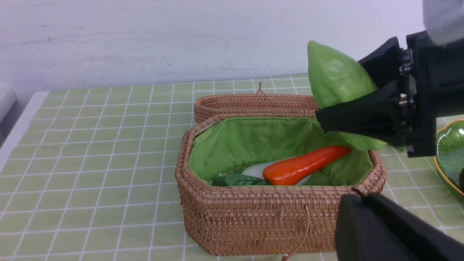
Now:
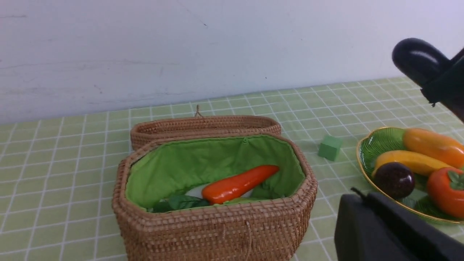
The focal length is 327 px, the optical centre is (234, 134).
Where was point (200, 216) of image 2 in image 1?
[258, 195]
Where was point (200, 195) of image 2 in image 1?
[260, 174]
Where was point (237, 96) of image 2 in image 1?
[301, 75]
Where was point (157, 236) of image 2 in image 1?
[216, 209]
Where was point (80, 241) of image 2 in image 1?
[143, 204]
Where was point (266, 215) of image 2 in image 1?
[327, 201]
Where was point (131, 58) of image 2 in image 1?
[197, 31]
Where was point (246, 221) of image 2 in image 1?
[306, 205]
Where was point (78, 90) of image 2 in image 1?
[147, 61]
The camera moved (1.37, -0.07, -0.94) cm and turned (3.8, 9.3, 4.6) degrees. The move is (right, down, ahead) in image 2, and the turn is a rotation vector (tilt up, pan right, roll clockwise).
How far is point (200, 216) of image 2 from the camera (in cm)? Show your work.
Match in image 1: (258, 195)
Lens distortion: small
With the camera's turn undone = (258, 195) rotated by (-3.8, -9.3, -4.6) degrees = (211, 218)
Shift in x = 211 - 200 = 11 px
Pixels from centre = 211 - 234 = -23 px
Depth = (focal length · move right - pixels from centre · move ahead) / shift = (327 · 1.37 - (-23) · (-0.94)) / 11 = (447.99 - 21.62) / 11 = 426.37 / 11 = 38.8 cm
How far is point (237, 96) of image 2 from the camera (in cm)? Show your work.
Match in image 1: (301, 75)
Lens distortion: small
With the camera's turn undone = (301, 75) rotated by (-3.8, -9.3, -4.6) degrees = (243, 95)
Shift in x = 243 - 237 = 6 px, too small to triangulate
Estimated depth ≈ 86.3 cm
